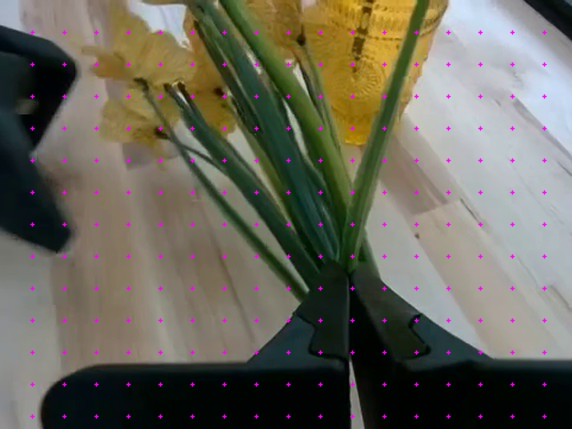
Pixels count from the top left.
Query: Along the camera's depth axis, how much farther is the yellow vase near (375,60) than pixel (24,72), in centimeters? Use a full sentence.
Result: The front-to-back separation from pixel (24,72) back to the yellow vase near (375,60) is 4 centimeters.
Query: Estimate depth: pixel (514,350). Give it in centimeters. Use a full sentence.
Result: Along the camera's viewing axis, pixel (514,350) is 18 centimeters out.
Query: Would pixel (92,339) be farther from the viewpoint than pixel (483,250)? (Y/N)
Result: N.
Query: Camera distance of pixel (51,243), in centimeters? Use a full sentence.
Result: The picture puts pixel (51,243) at a depth of 15 centimeters.
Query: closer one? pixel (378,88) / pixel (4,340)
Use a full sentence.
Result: When pixel (378,88) and pixel (4,340) are compared by distance to the camera, the closer is pixel (4,340).
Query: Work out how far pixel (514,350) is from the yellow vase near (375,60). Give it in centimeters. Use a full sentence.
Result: The yellow vase near (375,60) lies at a distance from pixel (514,350) of about 16 centimeters.
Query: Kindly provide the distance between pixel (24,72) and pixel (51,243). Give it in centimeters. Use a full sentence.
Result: Pixel (24,72) and pixel (51,243) are 7 centimeters apart.
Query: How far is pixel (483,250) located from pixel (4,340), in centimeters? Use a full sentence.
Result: The 3D distance between pixel (483,250) and pixel (4,340) comes to 24 centimeters.
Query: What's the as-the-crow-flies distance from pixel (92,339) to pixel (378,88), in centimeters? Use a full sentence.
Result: The distance separating pixel (92,339) and pixel (378,88) is roughly 19 centimeters.
